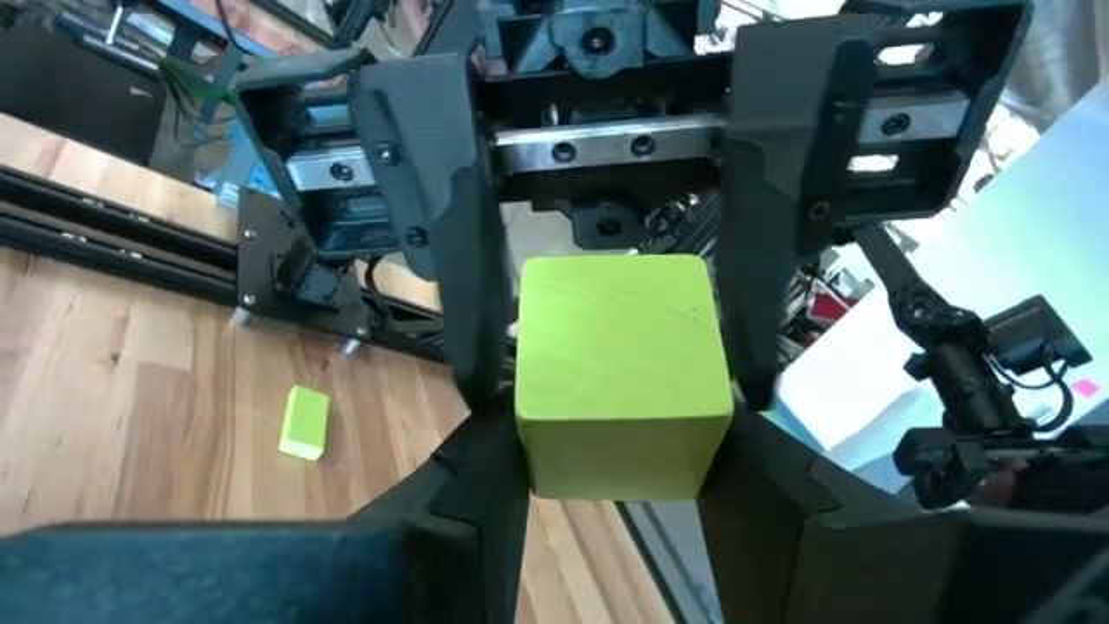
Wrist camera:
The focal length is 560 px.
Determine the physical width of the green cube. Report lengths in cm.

3.2

